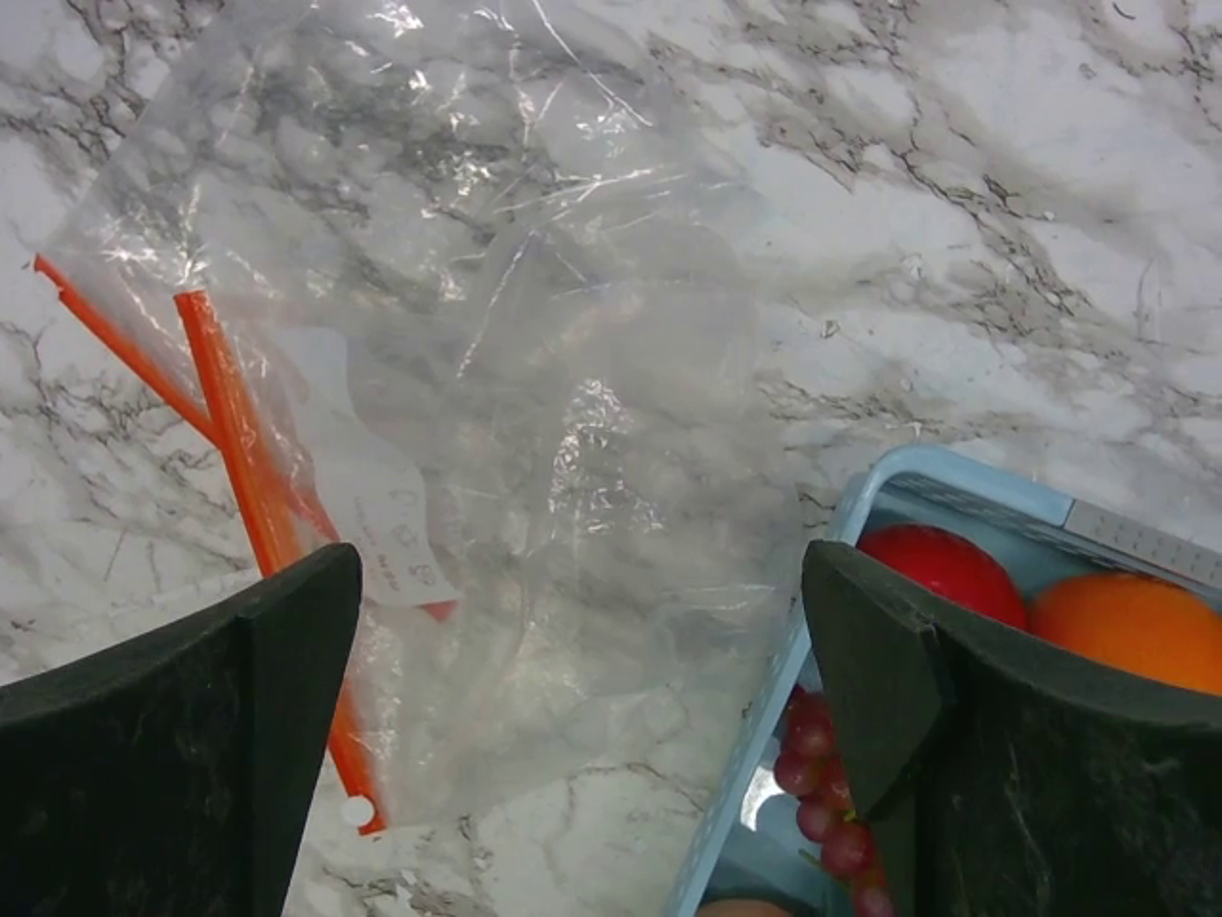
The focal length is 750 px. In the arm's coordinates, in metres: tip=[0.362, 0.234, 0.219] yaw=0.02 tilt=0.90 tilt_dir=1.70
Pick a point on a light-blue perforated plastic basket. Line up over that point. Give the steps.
Light-blue perforated plastic basket: at (749, 851)
Where the gripper would land: (654, 507)
Error right in the image ≈ 0.043 m
Error up in the image ≈ -0.158 m
Image right, in the arm's axes = (cos(yaw), sin(yaw)) = (cos(0.02), sin(0.02)) = (1.000, 0.020)
Image up, in the arm's axes = (-sin(yaw), cos(yaw)) = (-0.020, 1.000)
Move = error right * image right + error up * image up = 0.043 * (1.000, 0.020) + (-0.158) * (-0.020, 1.000) = (0.046, -0.157) m
Target = tip + move = (0.362, 0.234) + (0.046, -0.157) = (0.408, 0.077) m
Length of the move = sqrt(0.046^2 + (-0.157)^2) = 0.164 m
Lined up already (within 0.02 m)? 0.164 >= 0.02, so no
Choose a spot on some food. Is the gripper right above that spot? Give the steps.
Food: at (1138, 625)
Where the gripper would land: (654, 507)
Error right in the image ≈ 0.174 m
Error up in the image ≈ -0.038 m
Image right, in the arm's axes = (cos(yaw), sin(yaw)) = (cos(0.02), sin(0.02)) = (1.000, 0.020)
Image up, in the arm's axes = (-sin(yaw), cos(yaw)) = (-0.020, 1.000)
Move = error right * image right + error up * image up = 0.174 * (1.000, 0.020) + (-0.038) * (-0.020, 1.000) = (0.175, -0.035) m
Target = tip + move = (0.362, 0.234) + (0.175, -0.035) = (0.537, 0.199) m
Length of the move = sqrt(0.175^2 + (-0.035)^2) = 0.178 m
Lined up (within 0.02 m)? 0.178 >= 0.02, so no
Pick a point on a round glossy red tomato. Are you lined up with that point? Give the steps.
Round glossy red tomato: at (936, 558)
Where the gripper would land: (654, 507)
Error right in the image ≈ 0.108 m
Error up in the image ≈ -0.016 m
Image right, in the arm's axes = (cos(yaw), sin(yaw)) = (cos(0.02), sin(0.02)) = (1.000, 0.020)
Image up, in the arm's axes = (-sin(yaw), cos(yaw)) = (-0.020, 1.000)
Move = error right * image right + error up * image up = 0.108 * (1.000, 0.020) + (-0.016) * (-0.020, 1.000) = (0.108, -0.014) m
Target = tip + move = (0.362, 0.234) + (0.108, -0.014) = (0.470, 0.220) m
Length of the move = sqrt(0.108^2 + (-0.014)^2) = 0.109 m
Lined up (within 0.02 m)? 0.109 >= 0.02, so no
